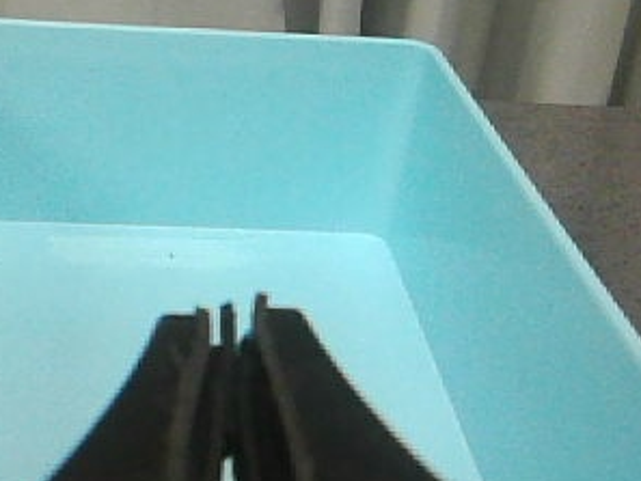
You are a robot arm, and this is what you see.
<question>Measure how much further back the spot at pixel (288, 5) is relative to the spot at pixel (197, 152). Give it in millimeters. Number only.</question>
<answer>177</answer>
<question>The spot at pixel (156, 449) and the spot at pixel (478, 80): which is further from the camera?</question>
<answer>spot at pixel (478, 80)</answer>
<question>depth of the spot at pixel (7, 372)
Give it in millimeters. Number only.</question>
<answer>401</answer>
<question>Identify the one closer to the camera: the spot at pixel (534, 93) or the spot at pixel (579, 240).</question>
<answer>spot at pixel (579, 240)</answer>
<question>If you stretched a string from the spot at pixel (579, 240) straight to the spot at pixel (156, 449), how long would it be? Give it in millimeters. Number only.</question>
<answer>486</answer>
